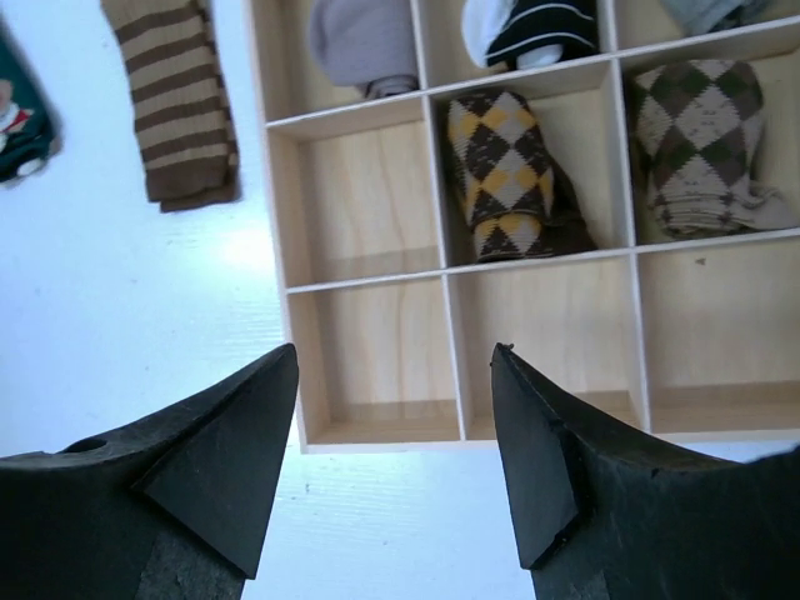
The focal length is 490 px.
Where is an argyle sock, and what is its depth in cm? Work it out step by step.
Location: (698, 109)
Edge pixels: (695, 62), (727, 231)
Size in pixels = sqrt((727 - 695)^2 + (231 - 62)^2) = 172 px
True size ≈ 9.2 cm
Distance from the camera = focal length * true size / size in pixels = 490 * 9.2 / 172 = 26.2 cm
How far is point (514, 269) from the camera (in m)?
0.336
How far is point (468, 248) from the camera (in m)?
0.345
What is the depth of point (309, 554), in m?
0.397
